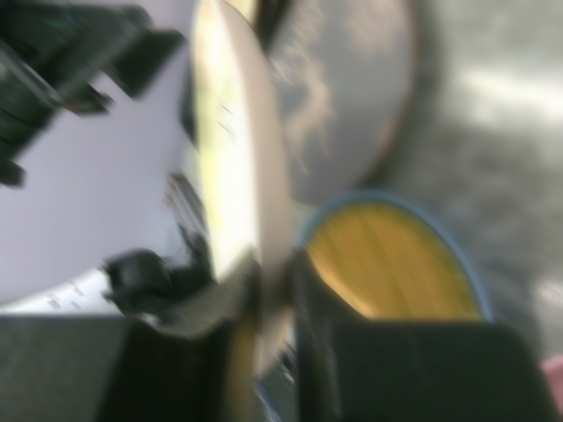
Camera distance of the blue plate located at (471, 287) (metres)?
The blue plate located at (471, 287) sits 0.199 meters from the camera.
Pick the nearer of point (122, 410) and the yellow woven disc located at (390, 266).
Checking point (122, 410) against the yellow woven disc located at (390, 266), the one with less depth is point (122, 410).
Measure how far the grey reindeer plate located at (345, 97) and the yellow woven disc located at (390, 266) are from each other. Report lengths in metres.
The distance of the grey reindeer plate located at (345, 97) from the yellow woven disc located at (390, 266) is about 0.155 meters.
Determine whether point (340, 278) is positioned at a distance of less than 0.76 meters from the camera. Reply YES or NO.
YES
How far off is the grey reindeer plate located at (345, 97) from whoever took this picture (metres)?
Judging by eye, the grey reindeer plate located at (345, 97) is 0.313 meters from the camera.
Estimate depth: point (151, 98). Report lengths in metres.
The camera is separated from point (151, 98) by 0.647 meters.
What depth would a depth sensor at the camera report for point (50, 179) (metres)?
From the viewpoint of this photo, point (50, 179) is 0.642 meters away.
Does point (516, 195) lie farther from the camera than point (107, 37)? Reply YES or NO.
NO
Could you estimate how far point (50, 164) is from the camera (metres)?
Relative to the camera, point (50, 164) sits at a depth of 0.628 meters.
